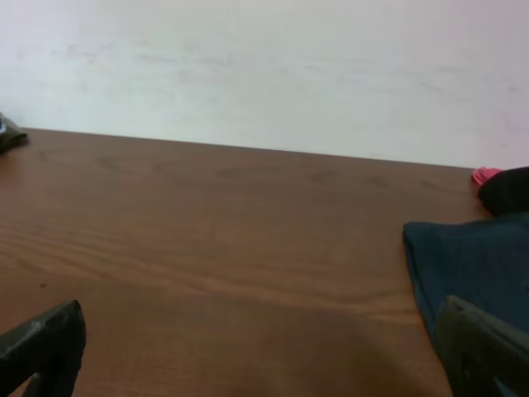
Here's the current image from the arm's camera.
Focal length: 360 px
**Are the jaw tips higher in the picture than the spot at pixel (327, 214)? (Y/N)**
N

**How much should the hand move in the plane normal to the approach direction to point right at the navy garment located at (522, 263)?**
26.0 centimetres to the right, then 13.2 centimetres down

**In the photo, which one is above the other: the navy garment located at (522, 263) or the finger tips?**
the navy garment located at (522, 263)

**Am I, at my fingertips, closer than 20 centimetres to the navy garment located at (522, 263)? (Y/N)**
N

